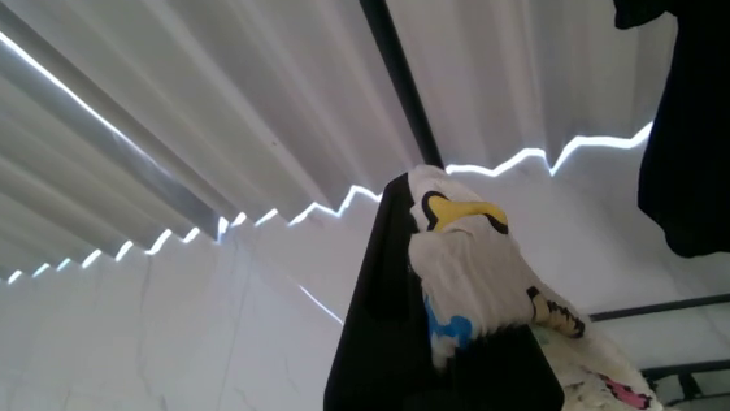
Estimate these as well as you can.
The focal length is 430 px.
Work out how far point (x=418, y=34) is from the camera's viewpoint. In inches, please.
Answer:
Roughly 41.0 in from the viewpoint.
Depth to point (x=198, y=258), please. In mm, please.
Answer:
Depth: 1688 mm.
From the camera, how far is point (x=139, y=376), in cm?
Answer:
The camera is 147.7 cm from point (x=139, y=376).
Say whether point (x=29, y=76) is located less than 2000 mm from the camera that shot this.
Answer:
yes
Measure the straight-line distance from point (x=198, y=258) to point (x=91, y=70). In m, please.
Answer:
Straight line: 0.800 m.
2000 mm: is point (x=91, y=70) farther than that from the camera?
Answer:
no
